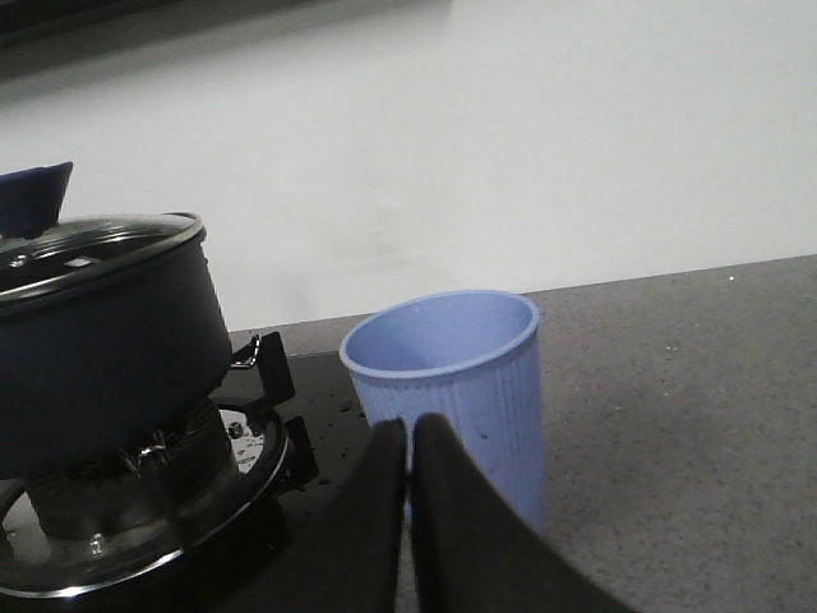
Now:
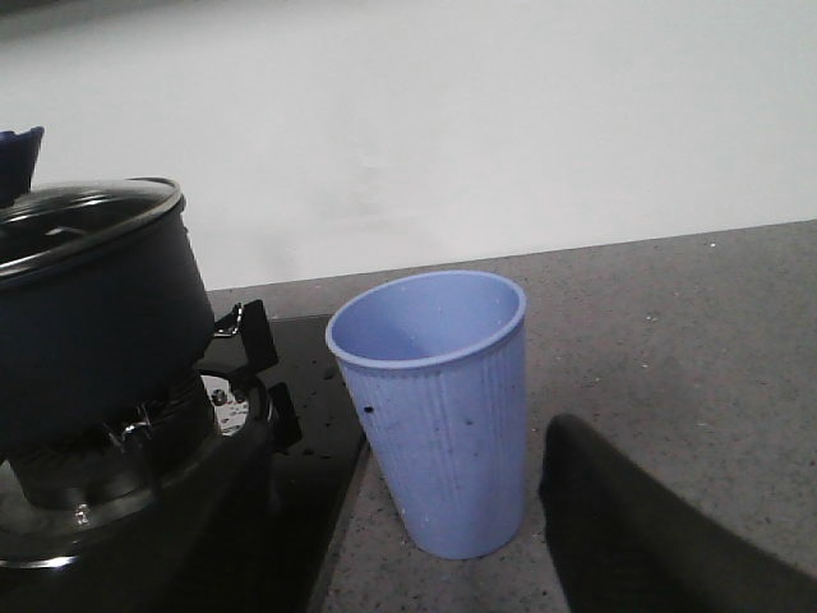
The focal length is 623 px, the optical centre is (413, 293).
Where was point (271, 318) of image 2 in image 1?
[289, 354]
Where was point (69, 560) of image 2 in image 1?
[82, 589]
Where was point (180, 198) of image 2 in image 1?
[200, 229]
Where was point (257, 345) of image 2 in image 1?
[274, 377]
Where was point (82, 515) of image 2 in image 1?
[96, 545]
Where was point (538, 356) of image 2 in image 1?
[556, 387]
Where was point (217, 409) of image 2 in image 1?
[234, 441]
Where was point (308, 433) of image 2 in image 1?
[323, 464]
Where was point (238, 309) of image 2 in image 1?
[255, 341]
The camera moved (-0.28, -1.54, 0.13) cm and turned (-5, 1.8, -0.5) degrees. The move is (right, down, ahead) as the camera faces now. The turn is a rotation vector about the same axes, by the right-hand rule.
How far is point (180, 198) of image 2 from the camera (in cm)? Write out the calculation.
Match in image 1: (200, 229)
Lens distortion: small
Corrected for the turn = (200, 229) rotated by (5, -1.8, 0.5) degrees = (176, 170)
Shift in y = 170 − 198 = -28 px
Pixels from centre = 170 − 293 = -123 px
Depth = (focal length × move down − pixels from centre × move ahead) ÷ shift = (623 × (-1.54) − (-123) × 0.13) ÷ (-28) = (-959.42 − (-15.99)) ÷ (-28) = -943.43 ÷ (-28) = 33.7 cm
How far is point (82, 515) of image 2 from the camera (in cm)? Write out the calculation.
Match in image 1: (96, 545)
Lens distortion: small
Corrected for the turn = (96, 545) rotated by (5, -1.8, 0.5) degrees = (79, 485)
Shift in y = 485 − 515 = -30 px
Pixels from centre = 485 − 293 = 192 px
Depth = (focal length × move down − pixels from centre × move ahead) ÷ shift = (623 × (-1.54) − 192 × 0.13) ÷ (-30) = (-959.42 − 24.96) ÷ (-30) = -984.38 ÷ (-30) = 32.8 cm
